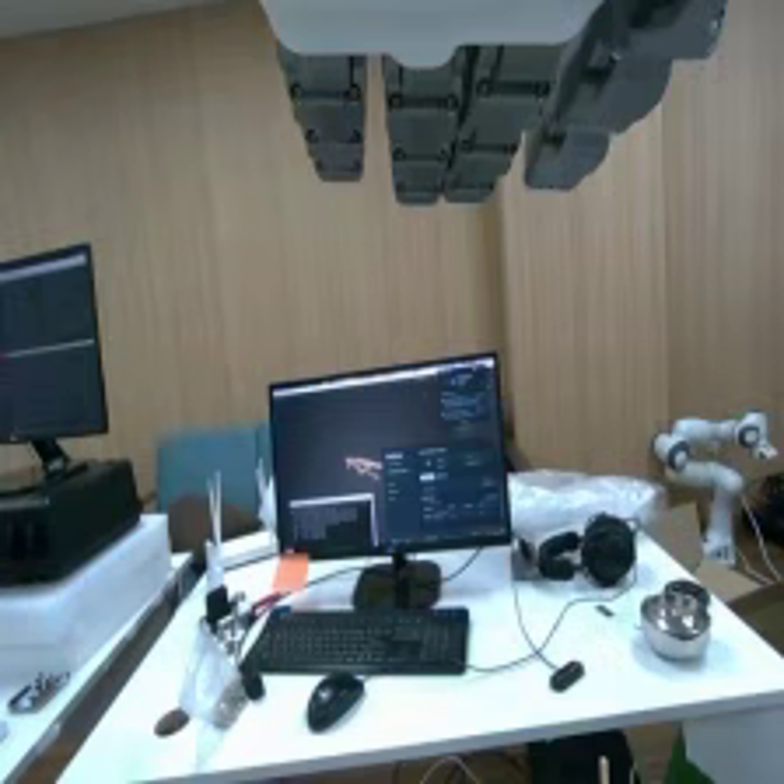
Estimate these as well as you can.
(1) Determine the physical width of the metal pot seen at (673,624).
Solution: Around 10.8 centimeters, I'd say.
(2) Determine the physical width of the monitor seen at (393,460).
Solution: Around 52.5 centimeters, I'd say.
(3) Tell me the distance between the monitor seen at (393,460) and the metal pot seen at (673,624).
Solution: It's about 59.6 centimeters.
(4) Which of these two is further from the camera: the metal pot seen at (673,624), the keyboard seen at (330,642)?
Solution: Probably the keyboard.
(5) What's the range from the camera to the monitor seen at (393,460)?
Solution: It's about 111.0 centimeters away.
